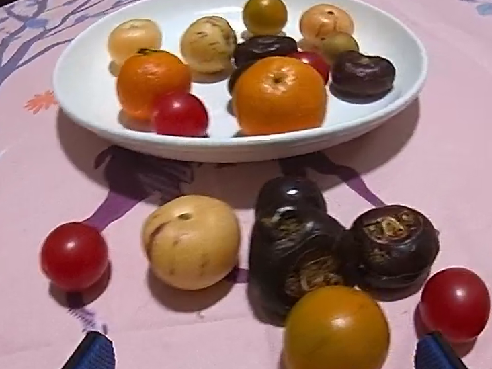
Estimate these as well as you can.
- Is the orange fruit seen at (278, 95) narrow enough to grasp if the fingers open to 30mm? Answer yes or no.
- no
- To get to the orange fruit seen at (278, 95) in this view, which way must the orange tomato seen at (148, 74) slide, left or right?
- right
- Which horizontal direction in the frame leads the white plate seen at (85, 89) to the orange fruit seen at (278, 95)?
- right
